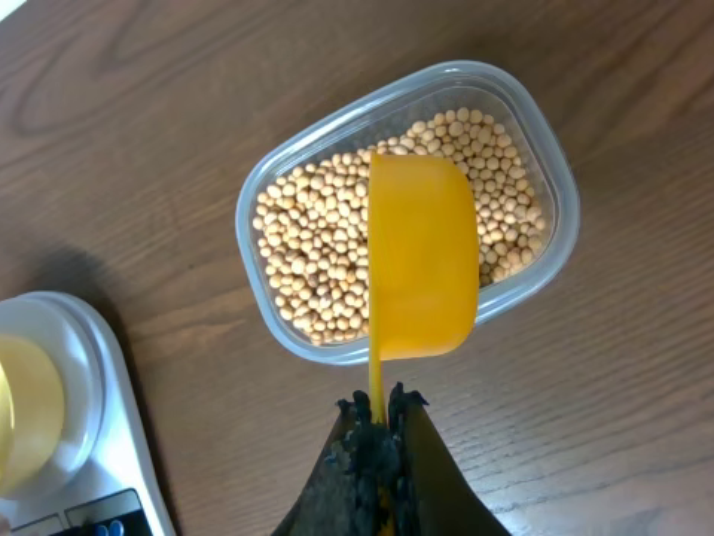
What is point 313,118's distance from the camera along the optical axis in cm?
32.6

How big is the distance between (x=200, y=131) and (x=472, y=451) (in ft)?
0.936

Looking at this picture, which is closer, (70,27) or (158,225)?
(158,225)

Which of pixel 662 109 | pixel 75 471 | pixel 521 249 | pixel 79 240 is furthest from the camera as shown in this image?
pixel 79 240

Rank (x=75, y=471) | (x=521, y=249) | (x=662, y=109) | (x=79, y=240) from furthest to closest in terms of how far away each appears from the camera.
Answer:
(x=79, y=240) → (x=75, y=471) → (x=662, y=109) → (x=521, y=249)

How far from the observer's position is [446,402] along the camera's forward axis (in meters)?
0.281

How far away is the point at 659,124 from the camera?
0.258 metres

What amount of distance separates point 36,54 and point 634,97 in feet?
1.534

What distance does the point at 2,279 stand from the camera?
0.409 m

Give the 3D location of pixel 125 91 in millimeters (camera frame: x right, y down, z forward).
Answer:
(-183, -139, 382)

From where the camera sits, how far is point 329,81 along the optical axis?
12.77 inches

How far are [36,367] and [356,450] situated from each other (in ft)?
1.008

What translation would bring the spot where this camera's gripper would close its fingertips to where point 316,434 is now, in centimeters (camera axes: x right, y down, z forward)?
(-2.8, 7.1, 21.2)

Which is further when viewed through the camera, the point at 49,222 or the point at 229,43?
the point at 49,222

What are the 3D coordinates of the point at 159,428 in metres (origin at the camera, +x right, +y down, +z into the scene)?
(-0.140, 0.114, 0.345)

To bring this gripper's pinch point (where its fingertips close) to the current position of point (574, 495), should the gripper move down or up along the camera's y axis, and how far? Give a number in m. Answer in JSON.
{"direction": "down", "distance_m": 0.087}

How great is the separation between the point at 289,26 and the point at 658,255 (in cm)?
27.9

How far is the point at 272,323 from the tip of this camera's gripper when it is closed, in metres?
0.152

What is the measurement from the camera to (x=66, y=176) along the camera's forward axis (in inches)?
15.54

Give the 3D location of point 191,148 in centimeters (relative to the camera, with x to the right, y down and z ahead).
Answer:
(-12.2, -8.8, 35.7)

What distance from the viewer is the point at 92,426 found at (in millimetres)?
326

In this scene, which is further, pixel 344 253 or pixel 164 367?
pixel 164 367

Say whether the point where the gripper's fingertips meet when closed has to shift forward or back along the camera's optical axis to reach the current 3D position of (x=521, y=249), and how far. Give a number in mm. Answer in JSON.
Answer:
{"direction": "forward", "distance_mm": 142}

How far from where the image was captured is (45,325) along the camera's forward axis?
0.337m

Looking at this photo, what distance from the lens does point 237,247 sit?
33.7 cm

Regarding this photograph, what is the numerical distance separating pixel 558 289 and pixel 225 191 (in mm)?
230

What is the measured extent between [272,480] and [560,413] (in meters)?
0.183
